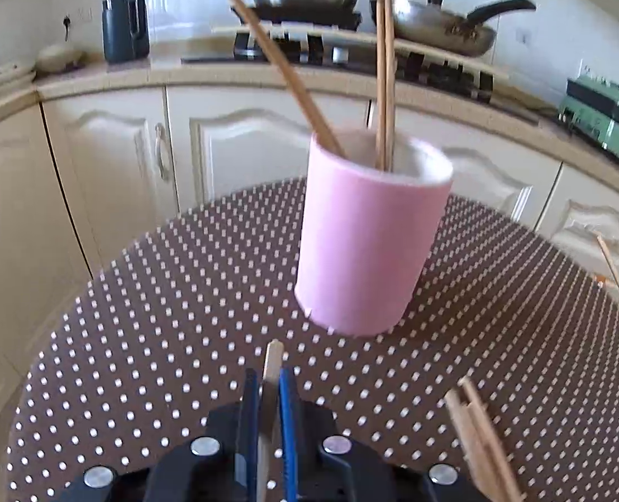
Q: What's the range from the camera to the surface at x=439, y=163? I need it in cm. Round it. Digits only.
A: 19
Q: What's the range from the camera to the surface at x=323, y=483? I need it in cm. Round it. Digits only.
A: 6
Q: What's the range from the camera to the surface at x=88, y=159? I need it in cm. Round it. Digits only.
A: 74
